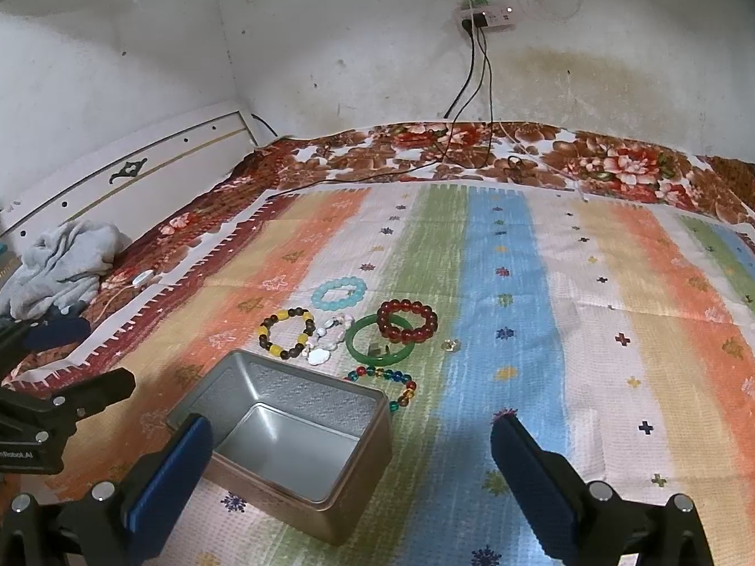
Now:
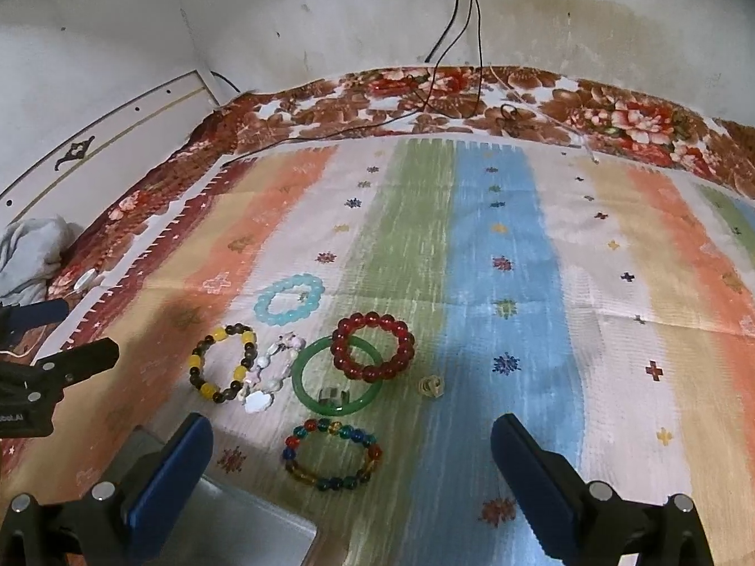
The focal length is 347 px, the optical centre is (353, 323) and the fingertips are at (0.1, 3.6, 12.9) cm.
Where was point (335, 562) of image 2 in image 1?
[382, 461]
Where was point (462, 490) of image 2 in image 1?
[477, 411]
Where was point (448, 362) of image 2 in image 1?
[462, 333]
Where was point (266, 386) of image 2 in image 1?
[326, 345]
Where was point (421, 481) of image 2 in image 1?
[446, 405]
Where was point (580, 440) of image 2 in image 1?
[562, 377]
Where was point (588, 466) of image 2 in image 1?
[569, 397]
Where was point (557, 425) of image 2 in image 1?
[544, 368]
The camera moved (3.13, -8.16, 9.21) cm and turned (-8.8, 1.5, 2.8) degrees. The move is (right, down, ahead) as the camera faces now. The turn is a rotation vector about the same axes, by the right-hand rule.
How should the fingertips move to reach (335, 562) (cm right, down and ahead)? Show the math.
Match in image 1: (382, 461)
Lens distortion: too large to triangulate
Depth ≈ 16.3 cm
Right of the camera ≈ -1.0 cm
Down from the camera ≈ 13.7 cm
Offset = (right, down, depth) − fingertips = (-1.0, 13.7, 16.3) − (0.1, 3.6, 12.9) = (-1.1, 10.1, 3.4) cm
If I closed now, would that point be between the fingertips? no
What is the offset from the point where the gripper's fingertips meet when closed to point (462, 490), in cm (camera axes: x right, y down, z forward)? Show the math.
Match in image 1: (477, 411)
Lens distortion: too large to triangulate
Depth ≈ 19.4 cm
Right of the camera ≈ 6.9 cm
Down from the camera ≈ 10.6 cm
Offset = (right, down, depth) − fingertips = (6.9, 10.6, 19.4) − (0.1, 3.6, 12.9) = (6.8, 7.0, 6.5) cm
If I closed now, would that point be between the fingertips? no
